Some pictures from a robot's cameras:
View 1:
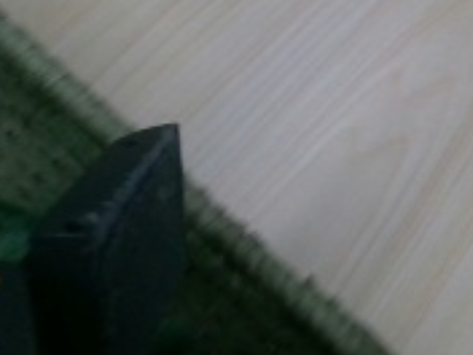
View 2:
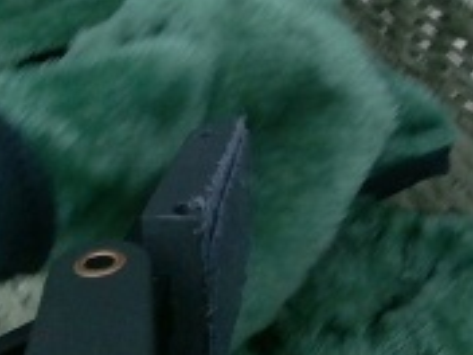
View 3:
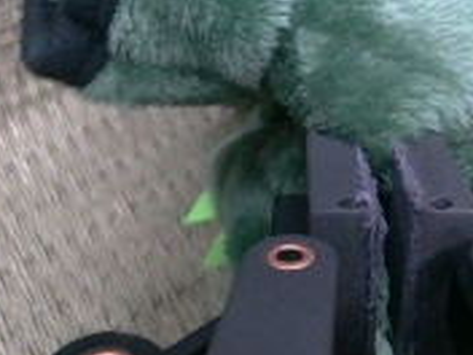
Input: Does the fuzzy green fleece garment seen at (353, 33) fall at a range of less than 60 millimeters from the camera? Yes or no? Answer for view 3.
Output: no
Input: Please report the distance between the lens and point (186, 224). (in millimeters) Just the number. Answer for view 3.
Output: 288
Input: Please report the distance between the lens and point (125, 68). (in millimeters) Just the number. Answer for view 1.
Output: 283
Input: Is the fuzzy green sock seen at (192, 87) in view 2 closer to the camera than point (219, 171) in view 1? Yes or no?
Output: yes
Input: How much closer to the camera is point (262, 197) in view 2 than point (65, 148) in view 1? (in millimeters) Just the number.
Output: 123
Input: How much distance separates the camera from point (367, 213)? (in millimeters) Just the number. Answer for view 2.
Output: 183
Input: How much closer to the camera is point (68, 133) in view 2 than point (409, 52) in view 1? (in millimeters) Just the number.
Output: 159
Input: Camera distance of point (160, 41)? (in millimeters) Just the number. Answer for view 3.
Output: 110
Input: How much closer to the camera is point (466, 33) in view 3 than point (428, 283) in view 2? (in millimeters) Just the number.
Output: 77
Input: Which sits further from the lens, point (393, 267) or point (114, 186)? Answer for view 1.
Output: point (393, 267)
